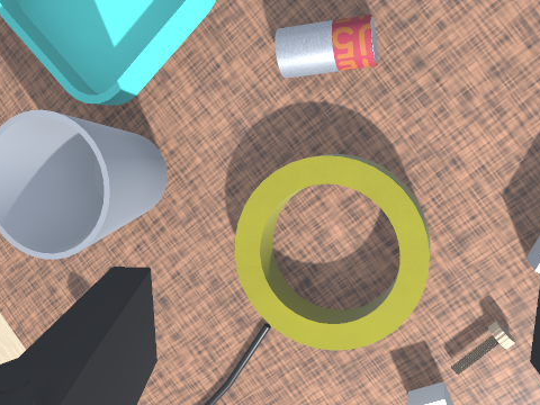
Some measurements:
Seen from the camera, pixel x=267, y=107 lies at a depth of 312 millimetres.
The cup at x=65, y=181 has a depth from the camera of 327 millimetres.
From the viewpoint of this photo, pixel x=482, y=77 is 276 millimetres away.
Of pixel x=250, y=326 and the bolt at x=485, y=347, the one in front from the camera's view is the bolt at x=485, y=347.
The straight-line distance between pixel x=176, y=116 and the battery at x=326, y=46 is 106 millimetres.
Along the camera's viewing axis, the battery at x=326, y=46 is 272 millimetres out.
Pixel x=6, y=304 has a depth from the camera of 386 millimetres.
